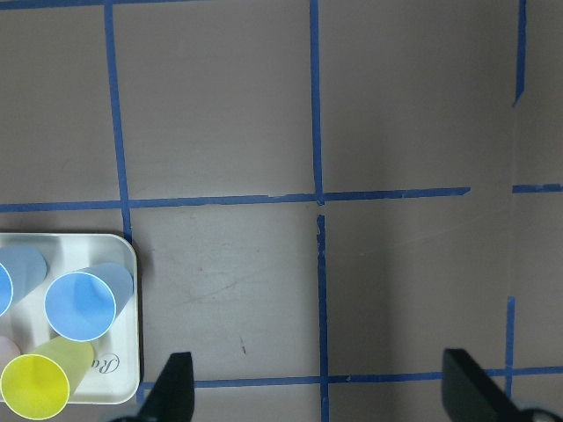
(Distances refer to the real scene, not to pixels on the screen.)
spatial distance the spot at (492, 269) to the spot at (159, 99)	18 inches
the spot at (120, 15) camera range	19 inches
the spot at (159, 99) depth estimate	19 inches
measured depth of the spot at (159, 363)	21 inches
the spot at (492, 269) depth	20 inches
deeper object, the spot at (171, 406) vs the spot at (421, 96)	The spot at (421, 96)
